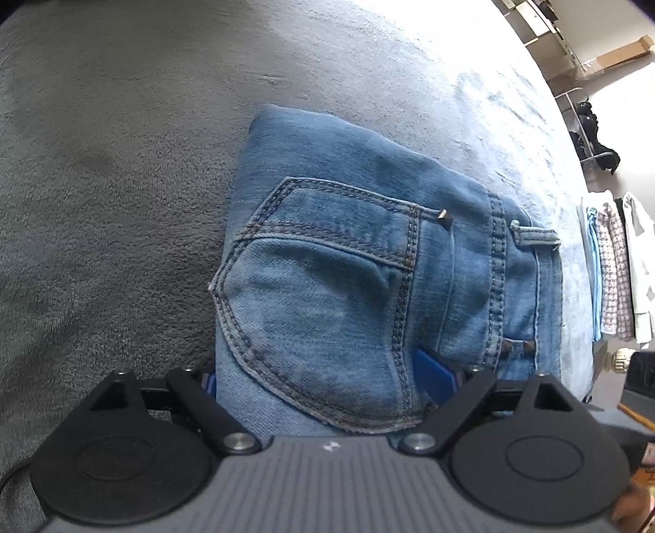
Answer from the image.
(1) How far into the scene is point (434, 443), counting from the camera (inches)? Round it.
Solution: Looks like 2in.
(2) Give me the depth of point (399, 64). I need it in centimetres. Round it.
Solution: I'd say 28cm.
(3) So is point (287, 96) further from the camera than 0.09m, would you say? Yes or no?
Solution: yes
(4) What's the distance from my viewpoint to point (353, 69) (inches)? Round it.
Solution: The camera is 10in from point (353, 69).
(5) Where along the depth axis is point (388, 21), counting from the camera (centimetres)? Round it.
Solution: 30cm, roughly.
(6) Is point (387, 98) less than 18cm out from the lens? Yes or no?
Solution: no
